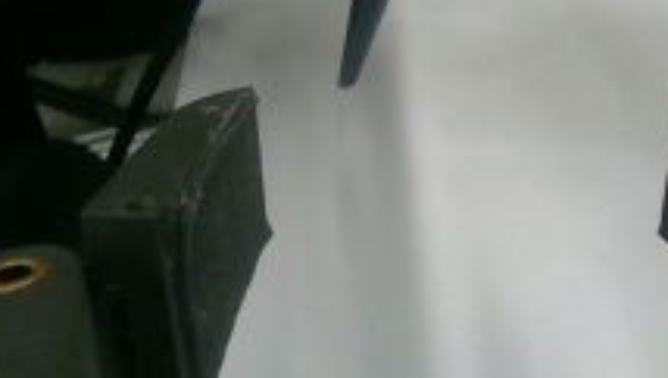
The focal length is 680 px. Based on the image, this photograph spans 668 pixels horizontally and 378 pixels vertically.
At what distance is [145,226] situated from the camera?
0.073m

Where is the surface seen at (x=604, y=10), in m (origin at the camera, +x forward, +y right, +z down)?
(0.310, 0.130, -0.086)

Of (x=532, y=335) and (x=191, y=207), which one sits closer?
(x=191, y=207)

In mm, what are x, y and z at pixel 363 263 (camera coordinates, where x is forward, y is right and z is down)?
(254, 12, 28)

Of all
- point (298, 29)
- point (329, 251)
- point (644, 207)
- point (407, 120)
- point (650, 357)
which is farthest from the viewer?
point (298, 29)

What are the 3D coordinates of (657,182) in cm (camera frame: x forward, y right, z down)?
(23.8, 11.9, -0.2)

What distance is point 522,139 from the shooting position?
0.893 feet

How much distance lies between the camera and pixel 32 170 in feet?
1.156

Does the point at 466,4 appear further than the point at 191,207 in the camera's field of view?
Yes

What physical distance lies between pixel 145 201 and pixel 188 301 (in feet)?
0.039

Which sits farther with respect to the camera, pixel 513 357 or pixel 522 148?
pixel 522 148

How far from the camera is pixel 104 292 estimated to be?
0.075 m

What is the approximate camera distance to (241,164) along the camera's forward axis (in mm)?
97

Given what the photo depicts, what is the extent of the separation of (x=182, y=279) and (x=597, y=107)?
23.6 cm

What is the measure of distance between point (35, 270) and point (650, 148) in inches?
9.21

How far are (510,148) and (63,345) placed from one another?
9.04 inches

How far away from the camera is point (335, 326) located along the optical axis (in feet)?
0.790

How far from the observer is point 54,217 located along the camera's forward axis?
0.320 metres

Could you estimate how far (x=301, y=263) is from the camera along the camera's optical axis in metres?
0.263

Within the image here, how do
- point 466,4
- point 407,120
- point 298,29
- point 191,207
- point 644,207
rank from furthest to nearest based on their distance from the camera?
1. point 298,29
2. point 466,4
3. point 407,120
4. point 644,207
5. point 191,207

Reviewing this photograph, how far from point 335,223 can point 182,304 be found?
0.195 m

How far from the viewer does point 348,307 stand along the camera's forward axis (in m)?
0.244

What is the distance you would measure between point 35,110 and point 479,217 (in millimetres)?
361
